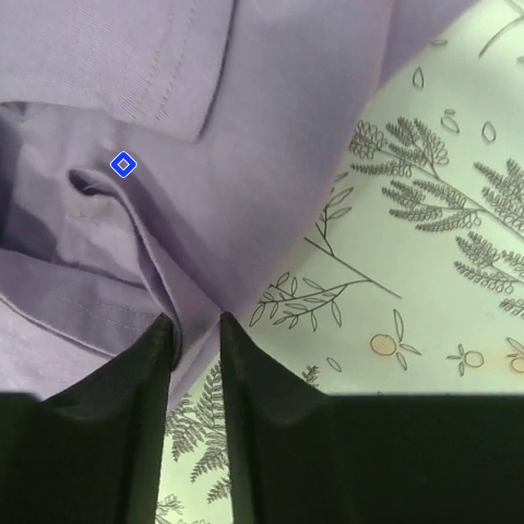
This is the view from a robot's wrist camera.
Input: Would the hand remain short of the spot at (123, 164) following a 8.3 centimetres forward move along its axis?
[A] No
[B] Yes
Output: A
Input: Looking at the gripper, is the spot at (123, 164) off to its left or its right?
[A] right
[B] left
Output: B
